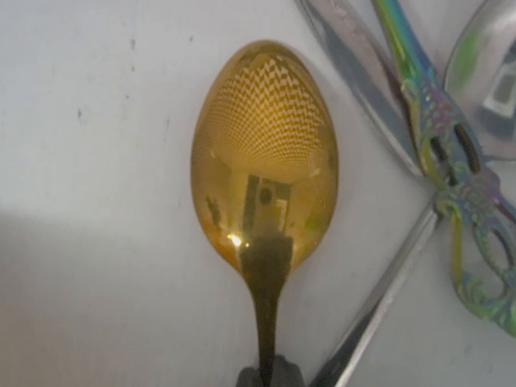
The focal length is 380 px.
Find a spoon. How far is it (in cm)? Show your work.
Pixel: (264, 150)
Endpoints: (196, 213), (332, 213)
Span in pixels = 332 - 196 = 136 px
Actual span ≈ 3.3 cm
Depth = focal length × actual span / span in pixels = 380 × 3.3 / 136 = 9.2 cm
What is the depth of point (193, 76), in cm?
9.9
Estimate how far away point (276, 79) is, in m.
0.091
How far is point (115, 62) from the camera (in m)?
0.100
